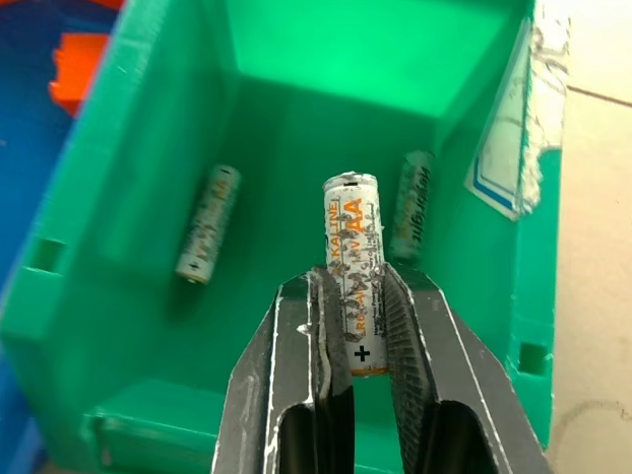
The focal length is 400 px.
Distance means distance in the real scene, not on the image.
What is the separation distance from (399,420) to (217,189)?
5.24 inches

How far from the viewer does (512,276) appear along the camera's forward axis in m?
0.105

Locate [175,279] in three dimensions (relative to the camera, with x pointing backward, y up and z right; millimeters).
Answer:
(-167, -18, -59)

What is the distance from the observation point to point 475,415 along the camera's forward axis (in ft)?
0.182

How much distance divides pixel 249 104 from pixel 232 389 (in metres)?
0.172

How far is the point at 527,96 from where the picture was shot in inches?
4.80

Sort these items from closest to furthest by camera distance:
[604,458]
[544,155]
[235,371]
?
[235,371], [544,155], [604,458]

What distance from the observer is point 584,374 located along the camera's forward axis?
172mm

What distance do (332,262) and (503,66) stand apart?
0.349 ft

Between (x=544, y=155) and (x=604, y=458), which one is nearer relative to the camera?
(x=544, y=155)

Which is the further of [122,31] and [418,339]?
[122,31]

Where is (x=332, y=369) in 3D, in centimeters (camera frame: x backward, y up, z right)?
(-6.4, -2.1, 0.3)

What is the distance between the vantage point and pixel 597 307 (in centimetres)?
18.2

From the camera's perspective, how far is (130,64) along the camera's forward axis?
109 mm

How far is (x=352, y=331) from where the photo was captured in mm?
90

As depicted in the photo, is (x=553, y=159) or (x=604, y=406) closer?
(x=553, y=159)

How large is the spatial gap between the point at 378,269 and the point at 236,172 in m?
0.111

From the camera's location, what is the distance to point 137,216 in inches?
4.73

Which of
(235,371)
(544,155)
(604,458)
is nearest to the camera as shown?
(235,371)

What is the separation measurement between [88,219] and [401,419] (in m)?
0.084

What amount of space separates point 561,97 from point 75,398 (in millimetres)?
164

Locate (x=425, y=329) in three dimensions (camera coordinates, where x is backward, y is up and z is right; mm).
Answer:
(-67, -15, 18)

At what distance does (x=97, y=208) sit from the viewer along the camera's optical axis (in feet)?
0.323
